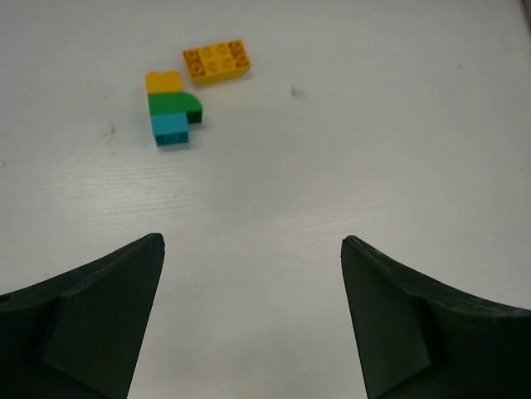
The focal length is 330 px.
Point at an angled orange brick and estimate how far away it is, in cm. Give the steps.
Position in the image: (168, 82)
Edge pixels: (146, 83), (181, 81)
Apparent size = sqrt((181 - 146)^2 + (83 - 81)^2) = 35 px
True size ≈ 3.1 cm
Distance = focal length * true size / apparent size = 330 * 3.1 / 35 = 29.2 cm
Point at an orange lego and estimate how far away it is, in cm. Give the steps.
Position in the image: (221, 61)
Edge pixels: (188, 69), (246, 55)
Apparent size = sqrt((246 - 188)^2 + (69 - 55)^2) = 60 px
True size ≈ 6.2 cm
Distance = focal length * true size / apparent size = 330 * 6.2 / 60 = 34.1 cm
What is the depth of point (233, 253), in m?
0.32
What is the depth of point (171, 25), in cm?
34.6
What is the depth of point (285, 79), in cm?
36.3
